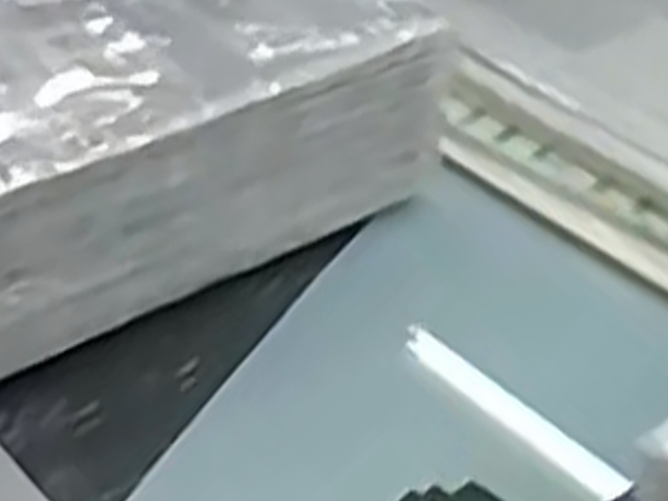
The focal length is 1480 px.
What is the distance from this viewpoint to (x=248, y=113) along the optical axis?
0.569 meters

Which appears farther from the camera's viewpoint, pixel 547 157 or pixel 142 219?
pixel 547 157

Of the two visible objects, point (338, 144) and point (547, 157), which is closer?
point (338, 144)

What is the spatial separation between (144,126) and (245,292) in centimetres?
10.0

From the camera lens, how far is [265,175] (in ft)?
1.945

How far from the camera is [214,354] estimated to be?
0.616 meters

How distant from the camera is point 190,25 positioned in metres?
0.613

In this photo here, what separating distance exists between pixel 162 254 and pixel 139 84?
6.7 cm

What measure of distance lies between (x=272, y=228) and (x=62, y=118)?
0.111m

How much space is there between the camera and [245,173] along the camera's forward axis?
1.923ft

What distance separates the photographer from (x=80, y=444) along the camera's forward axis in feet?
1.955

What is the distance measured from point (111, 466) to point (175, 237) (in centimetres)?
10.4

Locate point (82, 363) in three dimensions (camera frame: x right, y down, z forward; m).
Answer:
(-0.099, 0.044, 0.580)

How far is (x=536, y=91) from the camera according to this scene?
69.2 cm

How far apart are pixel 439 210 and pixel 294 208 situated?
78mm

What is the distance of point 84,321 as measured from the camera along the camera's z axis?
57.0cm

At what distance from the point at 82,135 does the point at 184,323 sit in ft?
0.345

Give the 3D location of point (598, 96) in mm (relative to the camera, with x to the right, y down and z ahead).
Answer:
(117, -69, 689)

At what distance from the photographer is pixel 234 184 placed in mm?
585

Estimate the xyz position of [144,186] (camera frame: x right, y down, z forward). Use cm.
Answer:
(-7.1, -2.4, 55.5)
